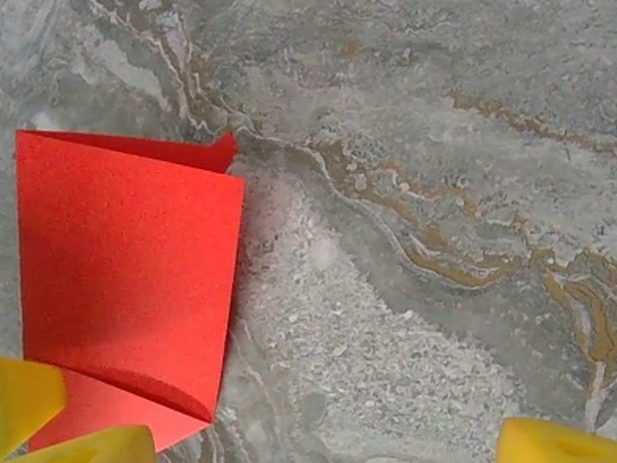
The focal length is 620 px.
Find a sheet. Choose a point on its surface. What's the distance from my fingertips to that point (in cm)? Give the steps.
Where the fingertips would meet: at (327, 452), depth ~ 9.3 cm
Sheet: at (130, 274), depth ~ 22.7 cm
Ahead = object depth - fingertip depth = 22.7 - 9.3 = 13.4 cm
Right of the fingertips ~ -7.1 cm
Down from the fingertips ~ -1.5 cm
Distance = sqrt(ahead**2 + right**2 + down**2) = sqrt(13.4**2 + (-7.1)**2 + (-1.5)**2) = 15.2 cm
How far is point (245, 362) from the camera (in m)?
0.239
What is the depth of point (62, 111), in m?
0.329
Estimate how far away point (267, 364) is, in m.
0.232
